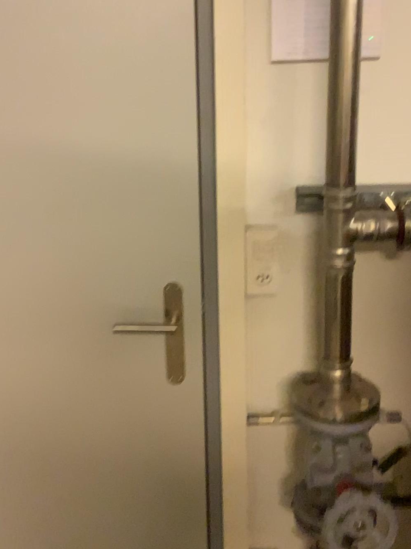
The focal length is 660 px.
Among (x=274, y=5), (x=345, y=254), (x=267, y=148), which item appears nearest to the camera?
(x=345, y=254)

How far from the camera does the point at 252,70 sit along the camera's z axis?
4.23 feet

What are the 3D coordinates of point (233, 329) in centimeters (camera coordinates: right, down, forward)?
(6, 12, 144)

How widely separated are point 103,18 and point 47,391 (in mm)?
803

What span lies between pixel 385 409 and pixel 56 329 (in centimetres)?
75

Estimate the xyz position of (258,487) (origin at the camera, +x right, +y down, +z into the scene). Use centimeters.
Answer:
(13, 50, 159)

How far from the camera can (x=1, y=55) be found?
1271 mm

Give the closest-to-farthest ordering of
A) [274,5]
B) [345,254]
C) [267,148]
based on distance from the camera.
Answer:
[345,254]
[274,5]
[267,148]

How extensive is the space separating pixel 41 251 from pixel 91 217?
5.1 inches

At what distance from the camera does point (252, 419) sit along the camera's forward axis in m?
1.53

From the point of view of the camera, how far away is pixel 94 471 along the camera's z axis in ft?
5.12

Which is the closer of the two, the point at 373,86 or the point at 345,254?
the point at 345,254

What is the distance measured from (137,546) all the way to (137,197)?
842 millimetres

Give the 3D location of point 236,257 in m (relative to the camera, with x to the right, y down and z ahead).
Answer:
(0.07, -0.04, 1.38)

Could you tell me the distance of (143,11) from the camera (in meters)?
1.24

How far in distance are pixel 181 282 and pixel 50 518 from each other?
660 millimetres

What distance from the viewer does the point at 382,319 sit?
4.76ft

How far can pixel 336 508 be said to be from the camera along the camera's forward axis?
1243mm

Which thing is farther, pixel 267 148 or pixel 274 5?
pixel 267 148

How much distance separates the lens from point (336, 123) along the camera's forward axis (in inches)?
43.5

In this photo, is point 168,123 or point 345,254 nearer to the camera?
point 345,254

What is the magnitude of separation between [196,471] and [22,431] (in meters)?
0.40

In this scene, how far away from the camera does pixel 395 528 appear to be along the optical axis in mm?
1596
